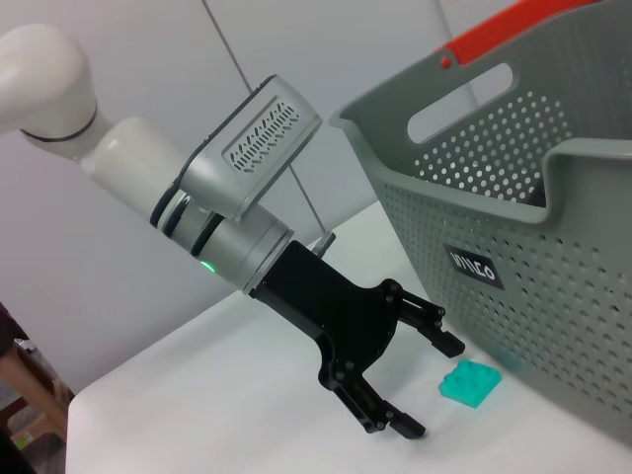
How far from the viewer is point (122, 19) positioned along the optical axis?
655 mm

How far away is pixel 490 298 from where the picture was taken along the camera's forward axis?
360 mm

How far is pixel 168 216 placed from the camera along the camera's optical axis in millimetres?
381

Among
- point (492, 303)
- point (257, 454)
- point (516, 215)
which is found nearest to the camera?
point (516, 215)

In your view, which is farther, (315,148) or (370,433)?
(315,148)

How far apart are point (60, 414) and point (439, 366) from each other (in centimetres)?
198.8

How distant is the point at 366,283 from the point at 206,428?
0.211 metres

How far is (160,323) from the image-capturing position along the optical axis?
2.508ft

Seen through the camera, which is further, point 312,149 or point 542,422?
point 312,149

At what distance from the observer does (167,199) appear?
15.00 inches

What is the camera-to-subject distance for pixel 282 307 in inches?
15.17

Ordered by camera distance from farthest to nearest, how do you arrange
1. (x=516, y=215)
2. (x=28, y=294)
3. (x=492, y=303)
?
(x=28, y=294) → (x=492, y=303) → (x=516, y=215)

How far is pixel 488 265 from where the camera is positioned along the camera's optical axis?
0.335 metres

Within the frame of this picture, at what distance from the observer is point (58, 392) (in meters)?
2.168

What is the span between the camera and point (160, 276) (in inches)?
29.51

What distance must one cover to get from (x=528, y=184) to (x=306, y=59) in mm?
325

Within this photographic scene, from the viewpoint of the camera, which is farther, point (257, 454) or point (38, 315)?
point (38, 315)

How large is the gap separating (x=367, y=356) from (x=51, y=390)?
6.754ft

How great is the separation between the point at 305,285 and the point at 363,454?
0.410ft

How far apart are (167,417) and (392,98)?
361mm

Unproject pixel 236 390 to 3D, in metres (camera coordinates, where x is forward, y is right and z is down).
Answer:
(0.558, -0.080, 0.140)

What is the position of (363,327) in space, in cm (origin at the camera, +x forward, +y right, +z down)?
(39.2, 2.7, 5.7)

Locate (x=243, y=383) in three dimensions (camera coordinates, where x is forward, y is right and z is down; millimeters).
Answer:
(563, -74, 135)
